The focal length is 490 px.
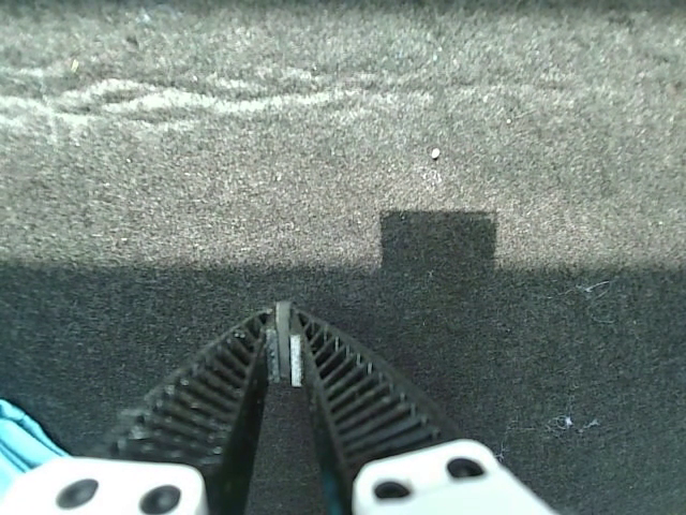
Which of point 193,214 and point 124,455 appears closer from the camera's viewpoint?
point 124,455

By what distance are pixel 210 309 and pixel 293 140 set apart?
0.209ft

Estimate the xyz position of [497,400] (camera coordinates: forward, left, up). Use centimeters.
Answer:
(18.0, -6.1, -5.5)

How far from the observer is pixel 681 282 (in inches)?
6.43

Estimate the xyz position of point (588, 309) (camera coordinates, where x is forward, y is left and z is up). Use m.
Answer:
(0.168, -0.088, -0.020)

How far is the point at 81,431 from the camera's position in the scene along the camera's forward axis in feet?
0.601

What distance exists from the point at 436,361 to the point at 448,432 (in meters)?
0.091

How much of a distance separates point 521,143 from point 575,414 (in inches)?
4.22

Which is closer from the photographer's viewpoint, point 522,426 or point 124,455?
point 124,455

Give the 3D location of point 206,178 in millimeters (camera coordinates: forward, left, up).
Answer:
(148, 38, 22)

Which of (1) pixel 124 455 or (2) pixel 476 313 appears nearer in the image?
(1) pixel 124 455

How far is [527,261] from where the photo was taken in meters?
0.160

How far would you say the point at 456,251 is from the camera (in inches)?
6.24

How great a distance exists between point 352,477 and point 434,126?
0.101 metres

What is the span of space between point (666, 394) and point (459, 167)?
122 millimetres

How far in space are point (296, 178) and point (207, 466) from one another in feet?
0.294

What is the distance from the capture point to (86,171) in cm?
14.7

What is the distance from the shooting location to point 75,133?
14.3 cm

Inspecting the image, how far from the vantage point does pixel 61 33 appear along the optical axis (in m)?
0.133

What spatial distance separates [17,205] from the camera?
0.152 metres

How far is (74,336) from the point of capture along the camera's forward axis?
16.8 cm
